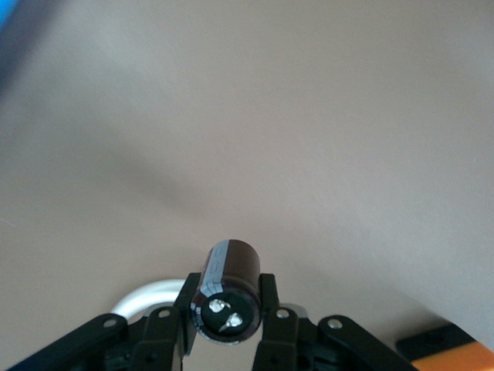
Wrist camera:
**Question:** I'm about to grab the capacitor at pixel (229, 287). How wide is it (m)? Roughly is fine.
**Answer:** approx. 0.03 meters

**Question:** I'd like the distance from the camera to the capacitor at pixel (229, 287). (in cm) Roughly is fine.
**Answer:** approx. 12 centimeters

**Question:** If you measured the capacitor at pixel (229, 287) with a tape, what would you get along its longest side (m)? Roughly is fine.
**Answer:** approx. 0.05 meters

